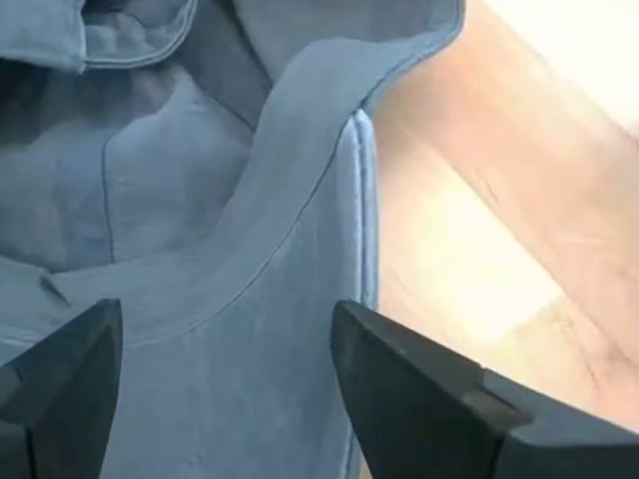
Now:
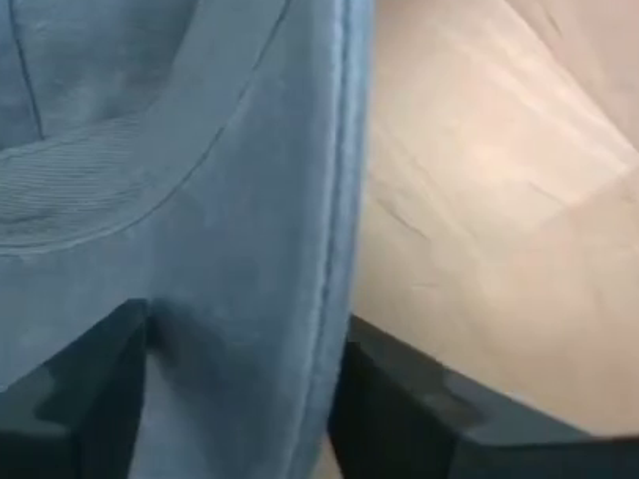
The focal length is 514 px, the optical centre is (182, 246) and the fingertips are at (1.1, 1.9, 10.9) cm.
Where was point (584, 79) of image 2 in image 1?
[519, 234]
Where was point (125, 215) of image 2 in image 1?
[183, 323]
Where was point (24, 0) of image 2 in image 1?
[111, 163]
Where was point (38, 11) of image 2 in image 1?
[121, 170]
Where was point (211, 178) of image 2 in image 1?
[259, 297]
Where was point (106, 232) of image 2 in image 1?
[166, 336]
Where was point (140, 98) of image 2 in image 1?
[192, 235]
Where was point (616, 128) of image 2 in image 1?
[543, 269]
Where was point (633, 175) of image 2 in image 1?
[558, 302]
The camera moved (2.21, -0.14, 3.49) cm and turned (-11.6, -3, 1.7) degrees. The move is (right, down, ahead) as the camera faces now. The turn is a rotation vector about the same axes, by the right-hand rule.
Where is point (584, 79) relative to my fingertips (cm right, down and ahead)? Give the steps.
Match in image 1: (519, 234)
Lens distortion: small
Corrected for the turn = (519, 234) rotated by (11.6, 3, -1.7) degrees = (567, 114)
Shift in y = 114 - 79 = 35 px
Pixels from centre = 114 - 246 = -132 px
Depth = (focal length * move down - pixels from centre * move ahead) / shift = (514 * (-0.14) - (-132) * 3.49) / 35 = (-71.96 - (-460.68)) / 35 = 388.72 / 35 = 11.1 cm
Right of the camera = (x - centre x) * depth / focal length = (584 - 182) * 11.1 / 514 = 8.7 cm
Down from the camera = (y - centre y) * depth / focal length = (79 - 246) * 11.1 / 514 = -3.6 cm
From the fingertips = (right, down, depth) - fingertips = (8.7, -3.6, 11.1) - (1.1, 1.9, 10.9) = (7.6, -5.5, 0.2) cm
Would the fingertips close on that exact spot? no
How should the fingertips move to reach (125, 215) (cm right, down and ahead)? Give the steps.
Match in image 1: (183, 323)
Lens distortion: small
Corrected for the turn = (183, 323) rotated by (11.6, 3, -1.7) degrees = (211, 218)
Shift in x = 211 - 125 = 86 px
Pixels from centre = 211 - 182 = 29 px
Depth = (focal length * move right - pixels from centre * move ahead) / shift = (514 * 2.21 - 29 * 3.49) / 86 = (1135.94 - 101.21) / 86 = 1034.73 / 86 = 12.0 cm
Right of the camera = (x - centre x) * depth / focal length = (125 - 182) * 12.0 / 514 = -1.3 cm
Down from the camera = (y - centre y) * depth / focal length = (215 - 246) * 12.0 / 514 = -0.7 cm
From the fingertips = (right, down, depth) - fingertips = (-1.3, -0.7, 12.0) - (1.1, 1.9, 10.9) = (-2.4, -2.6, 1.1) cm
Would the fingertips close on that exact spot? no
